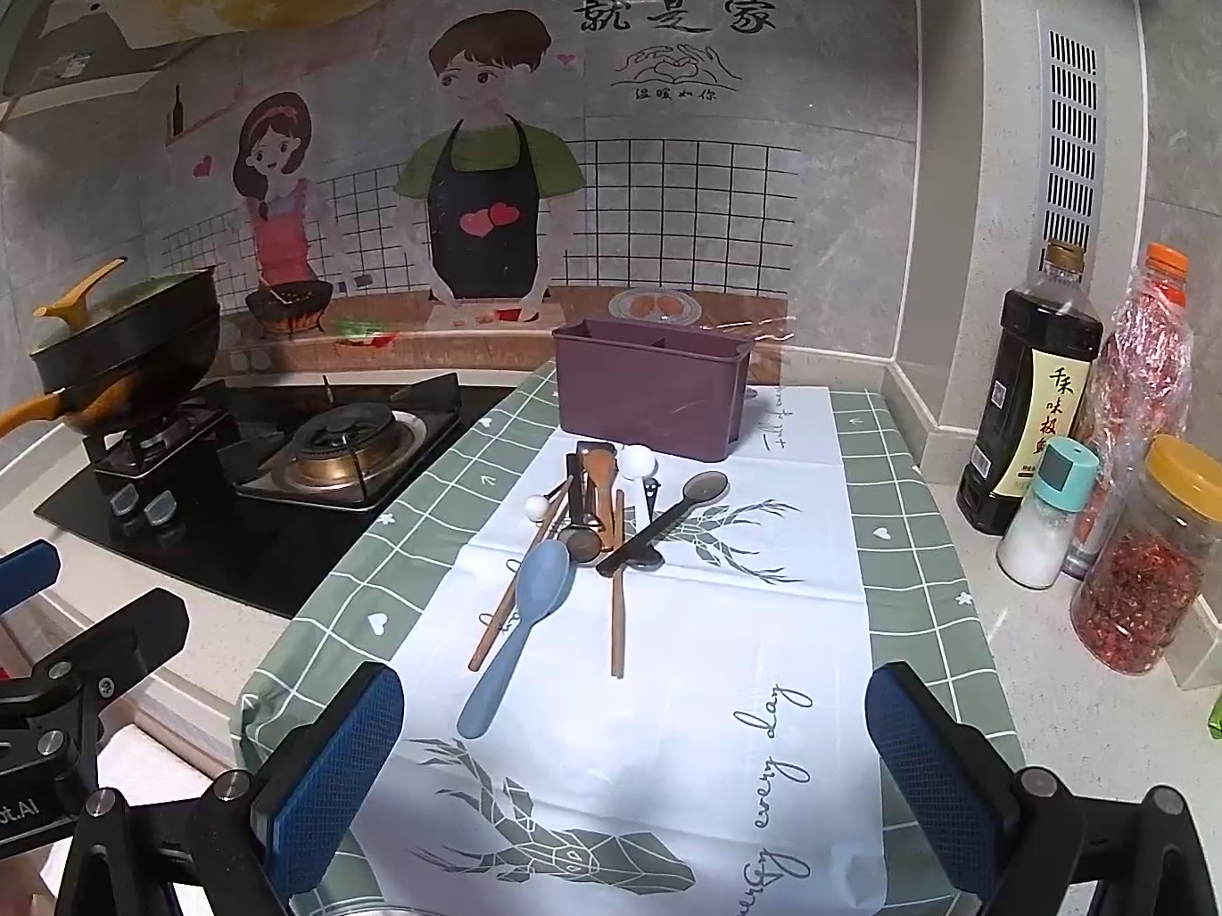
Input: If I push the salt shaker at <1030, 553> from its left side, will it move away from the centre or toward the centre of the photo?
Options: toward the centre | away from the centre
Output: away from the centre
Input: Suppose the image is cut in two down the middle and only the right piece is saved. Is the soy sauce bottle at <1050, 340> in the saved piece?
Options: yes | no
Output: yes
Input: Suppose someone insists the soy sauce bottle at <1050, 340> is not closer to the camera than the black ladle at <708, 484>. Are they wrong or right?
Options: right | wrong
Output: wrong
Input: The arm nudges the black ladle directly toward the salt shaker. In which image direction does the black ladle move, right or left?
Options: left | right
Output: right
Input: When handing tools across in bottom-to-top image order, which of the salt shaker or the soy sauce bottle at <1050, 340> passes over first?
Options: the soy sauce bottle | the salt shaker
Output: the salt shaker
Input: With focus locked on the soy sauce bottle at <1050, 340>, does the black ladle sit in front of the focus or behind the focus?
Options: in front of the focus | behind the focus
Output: behind the focus
